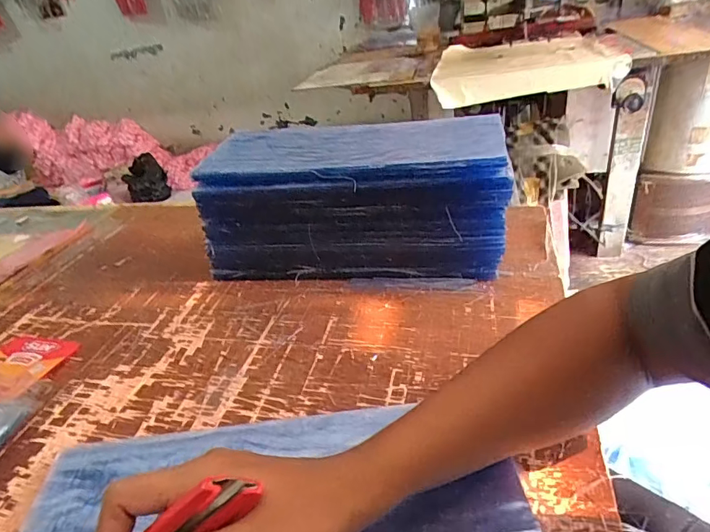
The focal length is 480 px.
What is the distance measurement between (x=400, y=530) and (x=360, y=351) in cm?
19.8

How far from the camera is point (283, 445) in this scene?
0.395 m

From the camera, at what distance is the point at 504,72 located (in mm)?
1682

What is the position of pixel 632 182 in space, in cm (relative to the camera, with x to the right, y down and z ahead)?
(116.3, -35.1, 199.7)

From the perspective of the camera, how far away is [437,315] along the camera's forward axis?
0.537m

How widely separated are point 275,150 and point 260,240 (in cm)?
12.4

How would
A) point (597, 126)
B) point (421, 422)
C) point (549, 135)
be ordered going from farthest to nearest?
point (597, 126) > point (549, 135) > point (421, 422)

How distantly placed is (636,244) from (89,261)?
7.082 feet

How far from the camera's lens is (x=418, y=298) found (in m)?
0.570

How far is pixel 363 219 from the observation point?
1.861 feet

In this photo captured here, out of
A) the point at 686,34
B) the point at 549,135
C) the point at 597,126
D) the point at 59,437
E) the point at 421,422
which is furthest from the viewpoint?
the point at 597,126

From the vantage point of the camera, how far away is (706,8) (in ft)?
6.413

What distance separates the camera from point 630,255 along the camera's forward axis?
2.099 m

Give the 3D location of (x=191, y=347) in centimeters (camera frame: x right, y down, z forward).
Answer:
(-18.4, 9.2, 53.7)

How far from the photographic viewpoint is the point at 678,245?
213.4cm

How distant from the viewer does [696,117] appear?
5.953 feet

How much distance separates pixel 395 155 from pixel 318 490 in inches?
14.96

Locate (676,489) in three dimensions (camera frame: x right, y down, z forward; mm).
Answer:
(721, 500, 1068)

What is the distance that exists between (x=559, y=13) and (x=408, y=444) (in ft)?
6.021

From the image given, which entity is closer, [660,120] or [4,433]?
[4,433]

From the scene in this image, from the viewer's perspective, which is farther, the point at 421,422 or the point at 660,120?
the point at 660,120

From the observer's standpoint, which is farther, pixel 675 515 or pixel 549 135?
pixel 549 135

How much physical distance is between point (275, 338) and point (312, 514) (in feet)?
0.932
